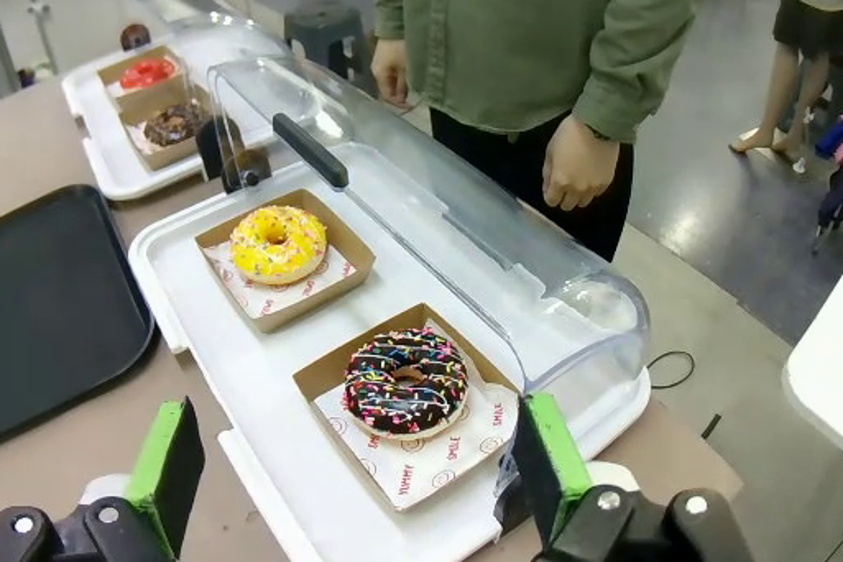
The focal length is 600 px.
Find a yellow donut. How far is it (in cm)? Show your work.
Location: (280, 242)
Edges: (231, 250), (326, 239)
Size in pixels = sqrt((326 - 231)^2 + (250 - 239)^2) = 96 px
True size: about 9.2 cm
Distance = focal length * true size / size in pixels = 600 * 9.2 / 96 = 57.5 cm
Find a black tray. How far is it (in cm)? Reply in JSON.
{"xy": [38, 313], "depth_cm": 54.9}
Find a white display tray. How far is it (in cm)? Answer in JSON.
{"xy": [322, 510], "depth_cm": 39.4}
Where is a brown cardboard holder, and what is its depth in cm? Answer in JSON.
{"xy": [340, 235], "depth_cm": 58.3}
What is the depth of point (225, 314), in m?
0.539
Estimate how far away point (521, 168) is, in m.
0.767
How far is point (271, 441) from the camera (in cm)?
43.9
